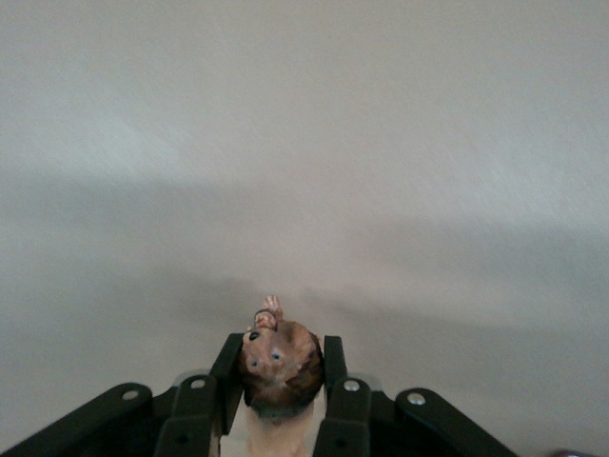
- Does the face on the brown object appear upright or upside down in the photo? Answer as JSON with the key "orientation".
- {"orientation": "upside down"}
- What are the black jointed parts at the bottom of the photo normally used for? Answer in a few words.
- Gripping and picking up objects
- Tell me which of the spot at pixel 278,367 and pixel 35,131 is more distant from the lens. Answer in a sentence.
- That would be pixel 35,131.
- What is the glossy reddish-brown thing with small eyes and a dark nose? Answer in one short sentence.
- It is a small animal figurine.
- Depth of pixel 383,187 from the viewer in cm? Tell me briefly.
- 22.5 centimeters or so.
